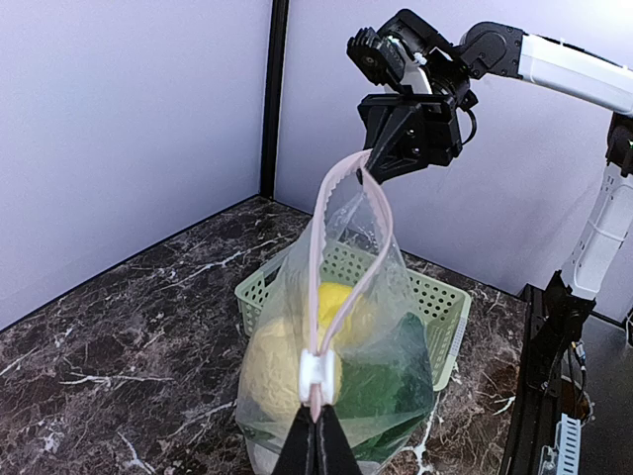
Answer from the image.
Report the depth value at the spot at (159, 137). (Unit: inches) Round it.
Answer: 24 in
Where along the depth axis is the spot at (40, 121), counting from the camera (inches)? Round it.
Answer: 15 in
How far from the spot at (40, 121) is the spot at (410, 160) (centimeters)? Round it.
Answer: 53 cm
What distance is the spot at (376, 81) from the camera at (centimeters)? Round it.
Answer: 28 cm
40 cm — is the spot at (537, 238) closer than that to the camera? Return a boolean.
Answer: false
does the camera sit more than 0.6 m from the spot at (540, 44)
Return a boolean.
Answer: false
